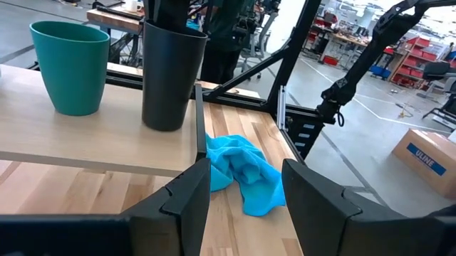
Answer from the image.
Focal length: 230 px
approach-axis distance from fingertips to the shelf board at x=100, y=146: 5.8 inches
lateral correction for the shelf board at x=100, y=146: left
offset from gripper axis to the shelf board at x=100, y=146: left by 6.3 inches and down by 2.1 inches
